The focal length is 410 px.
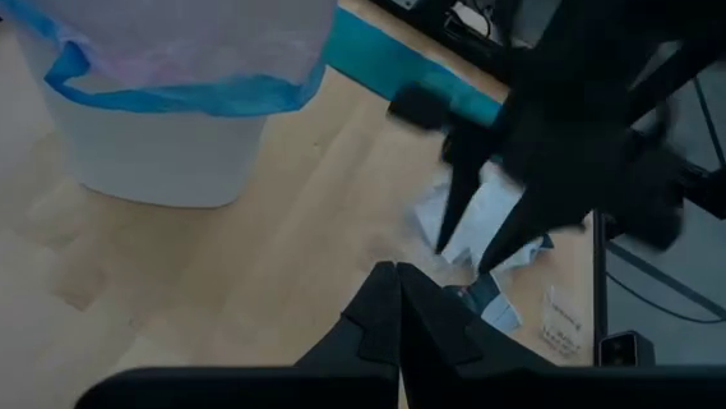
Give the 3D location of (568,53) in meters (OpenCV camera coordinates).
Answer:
(0.107, -0.079, 0.216)

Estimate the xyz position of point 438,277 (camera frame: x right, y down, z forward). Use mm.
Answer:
(78, 77, 430)

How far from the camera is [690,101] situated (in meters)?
3.024

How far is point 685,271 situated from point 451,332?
96.41 inches

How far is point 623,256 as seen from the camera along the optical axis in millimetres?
1851

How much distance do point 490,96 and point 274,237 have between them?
453 millimetres

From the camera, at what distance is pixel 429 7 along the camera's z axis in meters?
0.704

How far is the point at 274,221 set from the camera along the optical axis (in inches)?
15.70

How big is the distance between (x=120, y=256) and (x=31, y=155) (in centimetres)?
12.2

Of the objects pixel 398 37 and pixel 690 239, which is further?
pixel 690 239

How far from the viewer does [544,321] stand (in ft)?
1.473

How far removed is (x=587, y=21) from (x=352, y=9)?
0.519 meters

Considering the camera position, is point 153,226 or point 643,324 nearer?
point 153,226

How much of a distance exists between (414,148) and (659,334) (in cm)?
172.4

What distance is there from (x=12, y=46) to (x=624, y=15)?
0.511 metres

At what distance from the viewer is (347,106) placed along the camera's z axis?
53.0cm

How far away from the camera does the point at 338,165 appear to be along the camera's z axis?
0.468m

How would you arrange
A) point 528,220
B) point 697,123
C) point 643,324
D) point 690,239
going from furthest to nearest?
point 697,123 → point 690,239 → point 643,324 → point 528,220

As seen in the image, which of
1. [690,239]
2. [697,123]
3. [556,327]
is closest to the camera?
[556,327]

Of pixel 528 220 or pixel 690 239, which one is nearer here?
pixel 528 220

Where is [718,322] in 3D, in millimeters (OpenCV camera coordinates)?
(1610, 534, 1842)

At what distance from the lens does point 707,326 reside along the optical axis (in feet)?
5.912

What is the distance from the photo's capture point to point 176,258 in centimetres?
34.6
